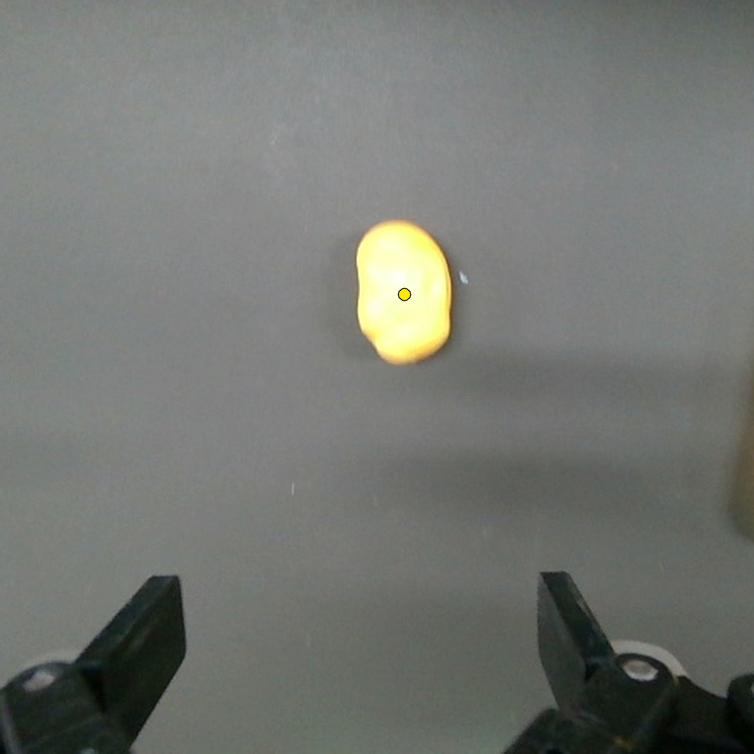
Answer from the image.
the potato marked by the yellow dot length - 3.7 inches.
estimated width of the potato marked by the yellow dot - 2.5 inches.
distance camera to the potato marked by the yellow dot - 15.6 inches.
